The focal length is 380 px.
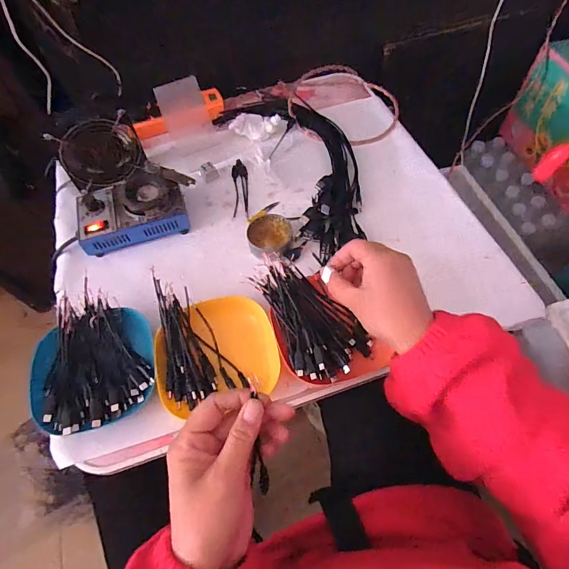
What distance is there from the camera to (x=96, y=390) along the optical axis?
1.424ft

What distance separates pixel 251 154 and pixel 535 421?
537mm

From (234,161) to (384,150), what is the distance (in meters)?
0.25

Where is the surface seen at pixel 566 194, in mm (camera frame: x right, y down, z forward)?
(663, -210, 892)

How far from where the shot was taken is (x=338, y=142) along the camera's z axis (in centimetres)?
63.6

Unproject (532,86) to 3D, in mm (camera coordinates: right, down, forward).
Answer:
(585, -466, 894)

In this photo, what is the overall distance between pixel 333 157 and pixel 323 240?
16.4 centimetres

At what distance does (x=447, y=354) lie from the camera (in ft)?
1.01

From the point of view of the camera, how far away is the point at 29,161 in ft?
2.23

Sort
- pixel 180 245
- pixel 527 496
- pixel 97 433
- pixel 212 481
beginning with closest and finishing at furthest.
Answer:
pixel 212 481
pixel 527 496
pixel 97 433
pixel 180 245

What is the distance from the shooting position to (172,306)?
46.3cm

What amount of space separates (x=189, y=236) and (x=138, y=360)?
0.672 feet

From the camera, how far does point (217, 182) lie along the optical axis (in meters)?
0.62

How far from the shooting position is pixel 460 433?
0.34 metres

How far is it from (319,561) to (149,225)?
0.46m

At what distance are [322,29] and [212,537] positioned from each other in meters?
0.84

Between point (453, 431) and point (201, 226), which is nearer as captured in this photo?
point (453, 431)

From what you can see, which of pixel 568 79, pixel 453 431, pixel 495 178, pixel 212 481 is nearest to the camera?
pixel 212 481

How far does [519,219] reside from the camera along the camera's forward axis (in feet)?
3.03

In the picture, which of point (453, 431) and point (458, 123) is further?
point (458, 123)

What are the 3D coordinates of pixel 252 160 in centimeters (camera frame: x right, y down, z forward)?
(-5.4, -20.6, 63.1)

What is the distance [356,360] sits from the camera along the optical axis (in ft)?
1.48

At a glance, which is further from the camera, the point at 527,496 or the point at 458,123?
the point at 458,123
